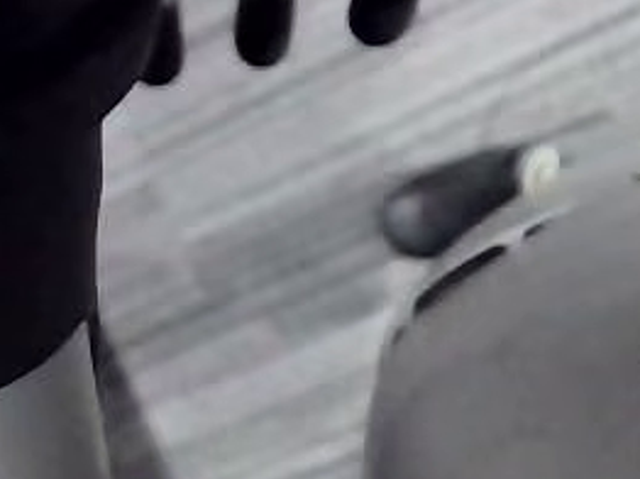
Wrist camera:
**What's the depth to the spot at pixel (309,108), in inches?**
23 inches

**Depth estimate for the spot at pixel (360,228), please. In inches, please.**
23 inches

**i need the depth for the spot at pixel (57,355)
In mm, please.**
71 millimetres

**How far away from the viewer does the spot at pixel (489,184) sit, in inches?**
23 inches

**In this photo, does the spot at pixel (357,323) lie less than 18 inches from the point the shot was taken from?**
no

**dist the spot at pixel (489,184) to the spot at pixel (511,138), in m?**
0.04 metres

